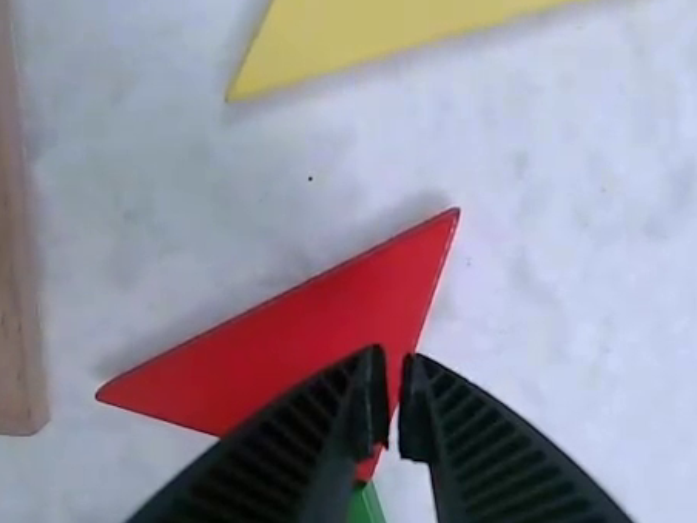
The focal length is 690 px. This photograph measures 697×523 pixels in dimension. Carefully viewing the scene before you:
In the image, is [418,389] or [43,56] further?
[43,56]

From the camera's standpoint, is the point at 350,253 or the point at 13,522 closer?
the point at 350,253

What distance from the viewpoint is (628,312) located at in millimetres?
153

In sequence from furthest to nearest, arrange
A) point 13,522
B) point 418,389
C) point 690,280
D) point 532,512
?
point 13,522 > point 690,280 > point 418,389 > point 532,512

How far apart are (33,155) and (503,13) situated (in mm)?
106

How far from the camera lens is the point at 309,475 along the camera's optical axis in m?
0.099

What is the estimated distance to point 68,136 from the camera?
159 mm

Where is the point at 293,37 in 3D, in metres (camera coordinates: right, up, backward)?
(-0.011, 0.045, -0.143)

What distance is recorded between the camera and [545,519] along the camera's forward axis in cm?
8.7

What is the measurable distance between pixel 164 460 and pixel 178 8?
10.7cm

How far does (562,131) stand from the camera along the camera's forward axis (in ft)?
0.473

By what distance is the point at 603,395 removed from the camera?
6.29 inches

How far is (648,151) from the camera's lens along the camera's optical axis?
143mm

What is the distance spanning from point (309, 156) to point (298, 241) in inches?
0.76

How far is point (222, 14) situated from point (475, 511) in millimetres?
109

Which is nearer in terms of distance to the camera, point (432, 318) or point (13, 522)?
point (432, 318)

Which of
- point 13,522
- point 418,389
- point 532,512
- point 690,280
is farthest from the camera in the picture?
point 13,522

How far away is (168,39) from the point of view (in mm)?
150

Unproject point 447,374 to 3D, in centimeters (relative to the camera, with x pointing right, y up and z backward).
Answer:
(1.8, -2.0, -12.3)

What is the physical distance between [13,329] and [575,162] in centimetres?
13.4

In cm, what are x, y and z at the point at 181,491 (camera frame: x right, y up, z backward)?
(-2.2, -3.1, -9.6)

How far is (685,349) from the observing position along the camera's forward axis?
0.154 metres
